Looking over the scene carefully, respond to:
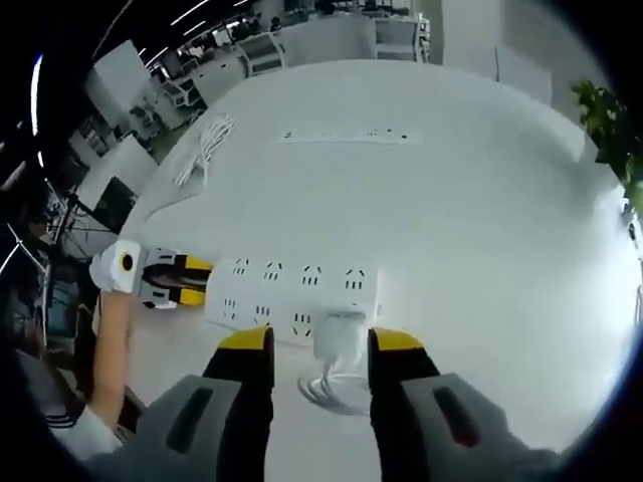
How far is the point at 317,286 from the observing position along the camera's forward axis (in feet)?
0.685

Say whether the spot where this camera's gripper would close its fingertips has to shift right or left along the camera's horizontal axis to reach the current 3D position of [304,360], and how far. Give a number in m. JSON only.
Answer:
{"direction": "left", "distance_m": 0.029}

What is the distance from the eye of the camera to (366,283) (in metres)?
0.202

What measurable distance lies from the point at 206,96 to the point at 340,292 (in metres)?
3.028

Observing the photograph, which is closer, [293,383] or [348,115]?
[293,383]

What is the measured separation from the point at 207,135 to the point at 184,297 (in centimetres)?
37.8

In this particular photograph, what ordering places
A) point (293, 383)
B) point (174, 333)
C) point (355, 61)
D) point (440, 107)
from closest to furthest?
point (293, 383), point (174, 333), point (440, 107), point (355, 61)

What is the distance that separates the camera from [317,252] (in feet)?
0.846

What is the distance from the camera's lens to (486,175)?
0.864 feet

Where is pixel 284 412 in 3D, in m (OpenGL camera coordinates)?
(-0.040, -0.193, -0.174)

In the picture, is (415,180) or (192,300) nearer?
(192,300)

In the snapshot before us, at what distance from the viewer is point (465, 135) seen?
12.35 inches

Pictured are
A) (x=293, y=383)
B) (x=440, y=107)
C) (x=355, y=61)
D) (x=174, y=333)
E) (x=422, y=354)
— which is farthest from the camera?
(x=355, y=61)

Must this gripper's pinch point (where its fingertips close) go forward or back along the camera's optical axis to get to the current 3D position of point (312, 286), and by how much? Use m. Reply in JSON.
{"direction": "forward", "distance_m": 0.082}

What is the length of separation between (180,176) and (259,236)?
0.277 meters

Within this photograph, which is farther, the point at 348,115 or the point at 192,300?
the point at 348,115

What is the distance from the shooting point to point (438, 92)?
408 millimetres

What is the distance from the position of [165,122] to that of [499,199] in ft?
13.599

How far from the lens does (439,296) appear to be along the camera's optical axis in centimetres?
20.3

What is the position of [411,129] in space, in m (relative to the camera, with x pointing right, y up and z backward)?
(0.172, 0.209, -0.340)

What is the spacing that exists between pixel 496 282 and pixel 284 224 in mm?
292

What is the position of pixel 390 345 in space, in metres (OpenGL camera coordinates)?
(0.032, -0.049, -0.084)

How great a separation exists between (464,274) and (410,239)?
82 mm

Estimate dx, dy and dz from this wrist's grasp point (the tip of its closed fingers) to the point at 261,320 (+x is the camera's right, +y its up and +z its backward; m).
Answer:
(-0.073, -0.031, -0.076)

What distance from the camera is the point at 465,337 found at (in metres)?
0.173

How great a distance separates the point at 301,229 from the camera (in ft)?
0.912

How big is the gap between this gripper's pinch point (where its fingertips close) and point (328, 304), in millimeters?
68
